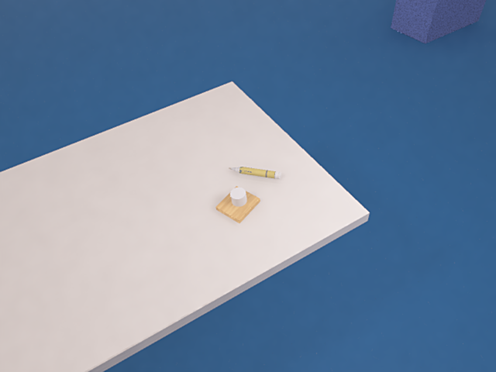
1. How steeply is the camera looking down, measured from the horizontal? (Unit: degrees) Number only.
48
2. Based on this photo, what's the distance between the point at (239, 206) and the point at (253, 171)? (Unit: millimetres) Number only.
96
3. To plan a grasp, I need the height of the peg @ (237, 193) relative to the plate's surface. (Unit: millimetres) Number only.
24
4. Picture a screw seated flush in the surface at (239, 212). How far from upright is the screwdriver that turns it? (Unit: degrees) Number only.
1
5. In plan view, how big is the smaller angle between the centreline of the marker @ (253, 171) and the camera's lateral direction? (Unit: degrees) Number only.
17
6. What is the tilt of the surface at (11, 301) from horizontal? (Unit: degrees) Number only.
0
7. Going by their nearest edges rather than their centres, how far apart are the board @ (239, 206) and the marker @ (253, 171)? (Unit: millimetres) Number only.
40
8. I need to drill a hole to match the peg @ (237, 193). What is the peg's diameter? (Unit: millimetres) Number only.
31
